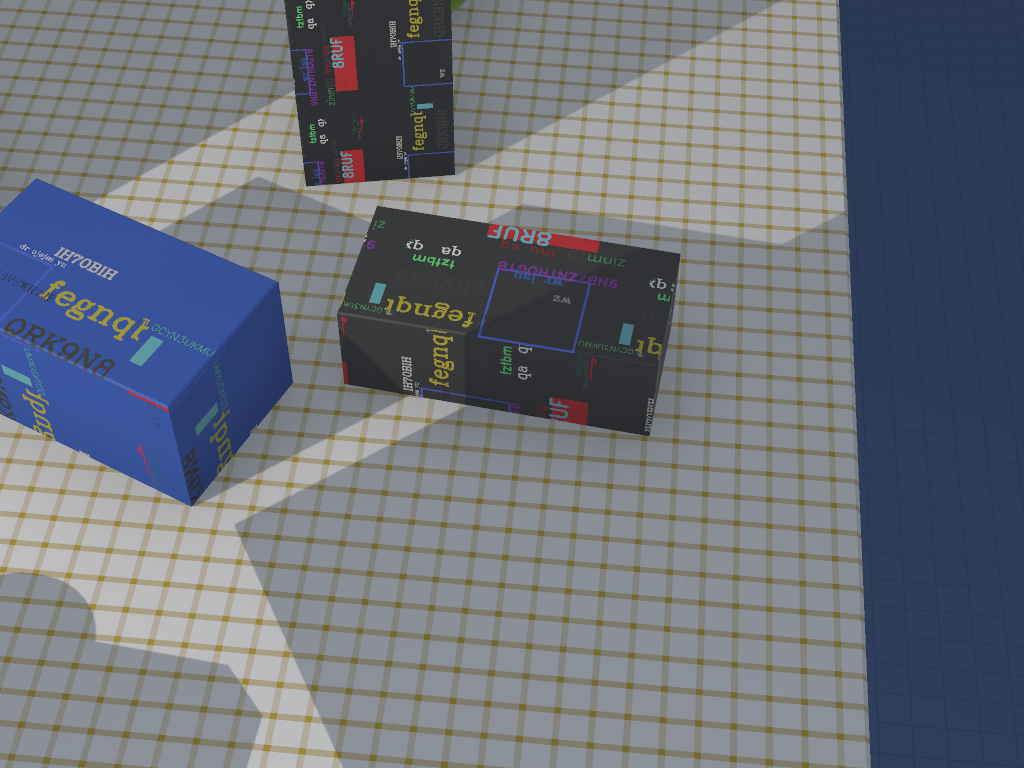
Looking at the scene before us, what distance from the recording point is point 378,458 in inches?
27.63

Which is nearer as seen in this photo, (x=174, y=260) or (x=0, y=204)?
(x=174, y=260)

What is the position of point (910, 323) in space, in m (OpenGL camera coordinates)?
(0.393, 0.060, -1.651)

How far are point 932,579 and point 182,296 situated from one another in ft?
3.146

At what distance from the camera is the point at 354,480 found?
69.5 centimetres

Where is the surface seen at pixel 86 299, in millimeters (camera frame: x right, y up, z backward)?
(-170, 34, -668)

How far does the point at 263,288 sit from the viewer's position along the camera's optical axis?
2.208 feet

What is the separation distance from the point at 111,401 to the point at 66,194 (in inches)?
4.18

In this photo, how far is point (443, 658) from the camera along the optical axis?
0.642 m

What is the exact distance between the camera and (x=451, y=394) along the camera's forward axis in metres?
0.716

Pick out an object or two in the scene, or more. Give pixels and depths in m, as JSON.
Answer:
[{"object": "box", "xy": [509, 319], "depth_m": 0.689}]

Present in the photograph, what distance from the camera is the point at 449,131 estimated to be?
787 mm

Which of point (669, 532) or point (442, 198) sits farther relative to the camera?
point (442, 198)

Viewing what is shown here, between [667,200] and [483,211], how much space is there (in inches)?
3.48

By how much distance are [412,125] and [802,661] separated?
310mm

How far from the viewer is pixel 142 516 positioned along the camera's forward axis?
0.682 meters

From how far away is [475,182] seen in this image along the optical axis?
31.78 inches

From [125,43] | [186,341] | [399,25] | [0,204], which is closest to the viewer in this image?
[186,341]
